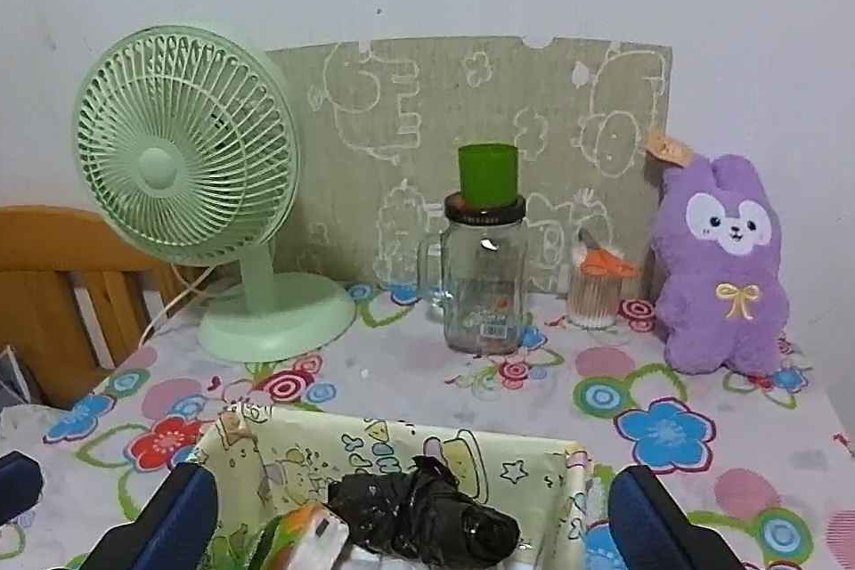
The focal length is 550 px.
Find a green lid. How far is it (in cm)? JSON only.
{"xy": [487, 164], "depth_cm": 43.6}
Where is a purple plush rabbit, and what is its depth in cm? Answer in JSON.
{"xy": [720, 305], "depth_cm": 43.2}
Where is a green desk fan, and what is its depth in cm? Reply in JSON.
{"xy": [185, 132], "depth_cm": 37.0}
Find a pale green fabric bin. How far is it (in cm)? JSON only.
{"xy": [270, 461], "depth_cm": 30.8}
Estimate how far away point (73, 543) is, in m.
0.319
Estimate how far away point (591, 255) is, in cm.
50.4
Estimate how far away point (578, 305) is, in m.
0.536
